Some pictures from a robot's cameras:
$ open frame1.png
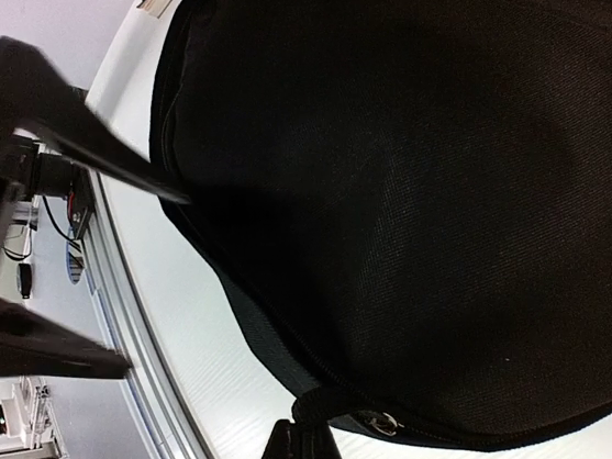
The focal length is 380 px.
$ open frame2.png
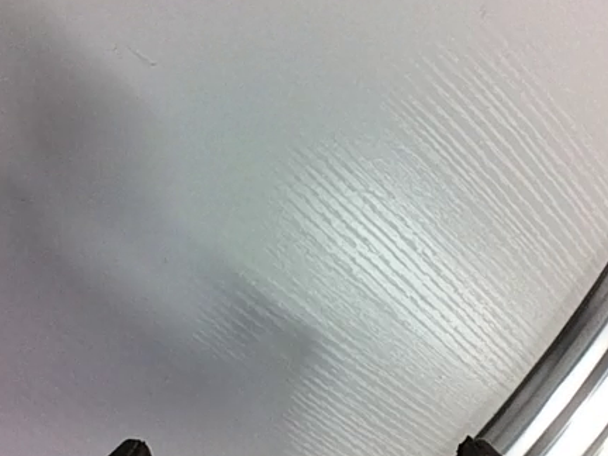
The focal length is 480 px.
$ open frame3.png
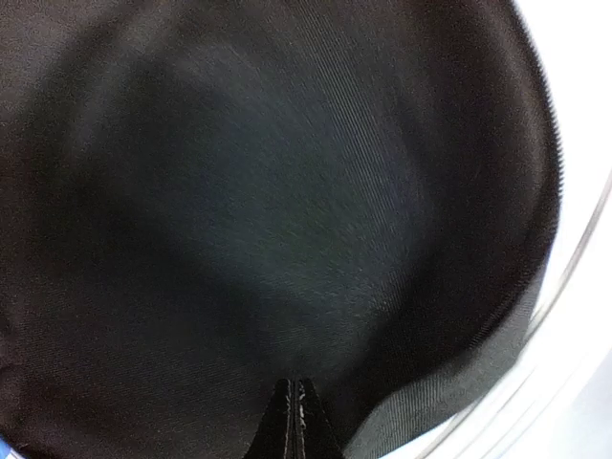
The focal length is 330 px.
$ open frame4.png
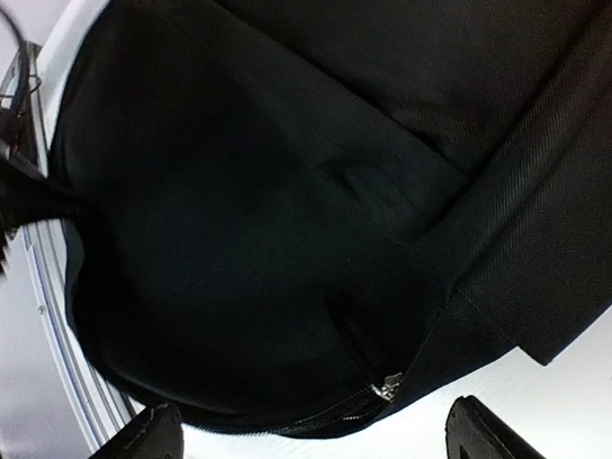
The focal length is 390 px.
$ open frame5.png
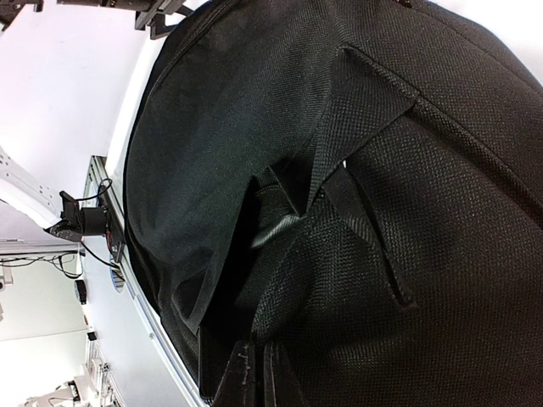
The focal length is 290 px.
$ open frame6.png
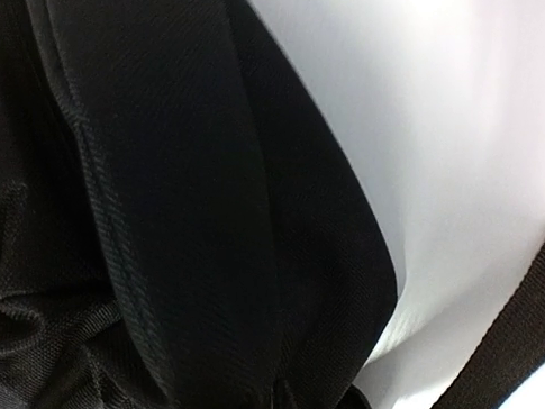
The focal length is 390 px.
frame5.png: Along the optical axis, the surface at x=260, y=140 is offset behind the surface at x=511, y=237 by 9.3 cm.
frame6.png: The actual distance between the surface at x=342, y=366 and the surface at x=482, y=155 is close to 8.6 cm.
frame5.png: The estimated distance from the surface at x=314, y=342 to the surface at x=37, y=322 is 190.0 cm.
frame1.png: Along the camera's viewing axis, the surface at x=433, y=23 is 15.8 cm out.
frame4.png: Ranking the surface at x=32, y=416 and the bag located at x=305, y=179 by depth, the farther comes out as the surface at x=32, y=416.
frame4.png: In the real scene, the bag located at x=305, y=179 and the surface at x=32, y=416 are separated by 52.1 cm, point to point.
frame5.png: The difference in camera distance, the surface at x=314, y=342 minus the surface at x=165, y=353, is -31.2 cm.
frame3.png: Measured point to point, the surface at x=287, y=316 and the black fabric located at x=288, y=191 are 4.6 cm apart.
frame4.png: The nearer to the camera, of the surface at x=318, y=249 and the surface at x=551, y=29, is the surface at x=551, y=29.
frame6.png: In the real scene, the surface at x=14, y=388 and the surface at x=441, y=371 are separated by 16.9 cm, point to point.
